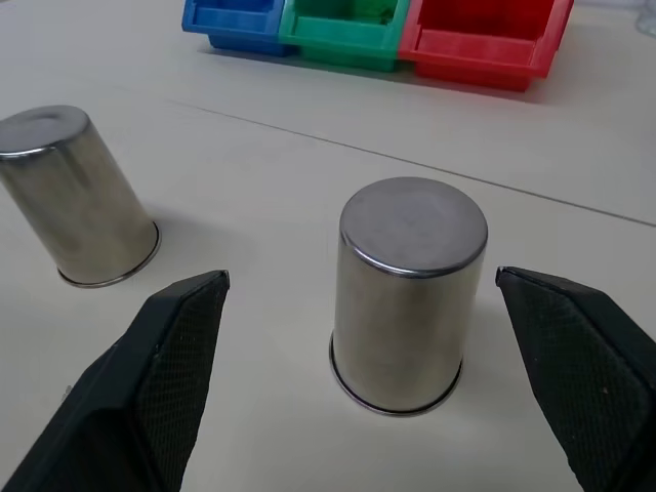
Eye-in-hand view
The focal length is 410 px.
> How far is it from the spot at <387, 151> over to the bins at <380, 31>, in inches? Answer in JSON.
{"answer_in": 5}
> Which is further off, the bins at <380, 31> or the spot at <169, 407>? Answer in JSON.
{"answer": "bins at <380, 31>"}
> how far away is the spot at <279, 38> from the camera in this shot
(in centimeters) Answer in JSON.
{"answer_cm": 39}
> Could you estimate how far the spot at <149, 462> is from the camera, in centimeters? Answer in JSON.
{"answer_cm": 6}
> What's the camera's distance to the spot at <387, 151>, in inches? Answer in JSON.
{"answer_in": 11}
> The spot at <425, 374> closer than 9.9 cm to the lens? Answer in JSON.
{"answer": false}
